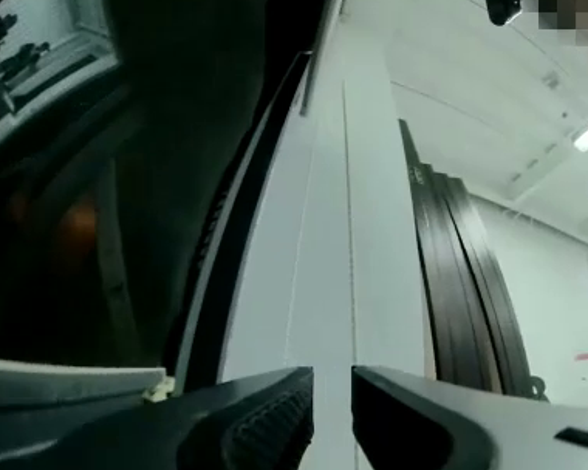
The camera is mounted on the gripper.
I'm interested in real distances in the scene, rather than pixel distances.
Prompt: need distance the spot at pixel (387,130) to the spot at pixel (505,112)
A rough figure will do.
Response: approximately 75 inches

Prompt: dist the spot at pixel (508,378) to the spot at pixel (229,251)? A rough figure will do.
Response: approximately 28 inches

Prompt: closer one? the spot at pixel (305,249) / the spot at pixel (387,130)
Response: the spot at pixel (305,249)

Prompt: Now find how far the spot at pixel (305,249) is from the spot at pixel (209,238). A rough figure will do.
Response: approximately 5 inches

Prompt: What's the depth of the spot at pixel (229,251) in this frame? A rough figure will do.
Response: approximately 10 inches

